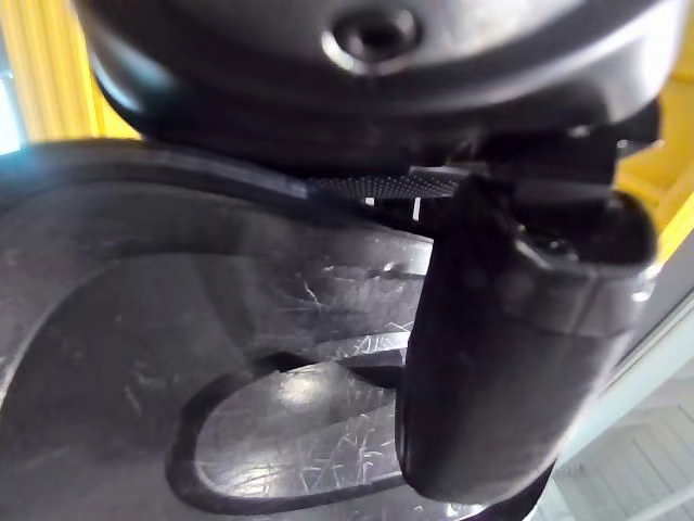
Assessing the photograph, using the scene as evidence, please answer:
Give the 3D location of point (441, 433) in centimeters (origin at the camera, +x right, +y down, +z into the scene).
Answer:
(1.8, 3.4, 7.2)

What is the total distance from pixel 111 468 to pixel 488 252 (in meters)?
0.103

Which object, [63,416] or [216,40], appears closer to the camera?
[216,40]

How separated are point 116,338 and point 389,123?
2.79 inches

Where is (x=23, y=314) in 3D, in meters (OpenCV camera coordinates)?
(-0.063, 0.006, 0.060)

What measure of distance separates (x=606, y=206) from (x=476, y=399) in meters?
0.040

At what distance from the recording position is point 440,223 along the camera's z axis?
67mm

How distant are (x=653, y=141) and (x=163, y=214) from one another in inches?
3.29

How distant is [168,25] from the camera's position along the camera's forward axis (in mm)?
42

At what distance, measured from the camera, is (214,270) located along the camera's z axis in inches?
2.79

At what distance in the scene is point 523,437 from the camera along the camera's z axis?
0.061m

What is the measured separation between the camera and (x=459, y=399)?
6.5 cm

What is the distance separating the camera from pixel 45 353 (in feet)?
0.210

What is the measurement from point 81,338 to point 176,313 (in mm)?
18

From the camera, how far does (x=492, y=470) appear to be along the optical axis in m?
0.069

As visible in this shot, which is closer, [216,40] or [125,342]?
[216,40]

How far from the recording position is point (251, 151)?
0.057m

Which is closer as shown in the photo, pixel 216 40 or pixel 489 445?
pixel 216 40

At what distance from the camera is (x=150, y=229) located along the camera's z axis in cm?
6.2

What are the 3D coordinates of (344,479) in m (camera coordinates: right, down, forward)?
(-0.006, 0.072, 0.119)

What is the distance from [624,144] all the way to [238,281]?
76 millimetres
